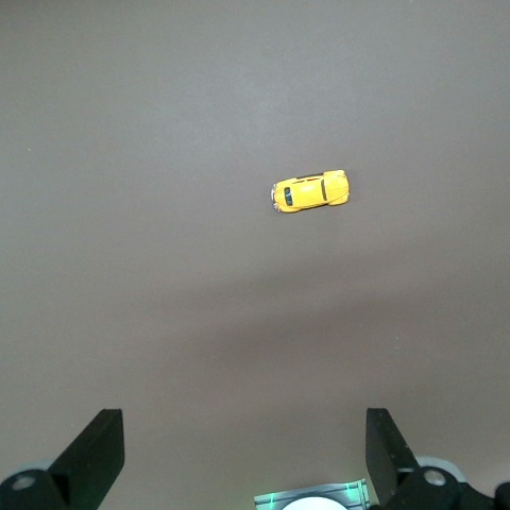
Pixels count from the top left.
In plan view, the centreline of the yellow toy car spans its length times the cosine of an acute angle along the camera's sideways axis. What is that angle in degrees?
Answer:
9°
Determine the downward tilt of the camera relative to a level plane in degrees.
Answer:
79°
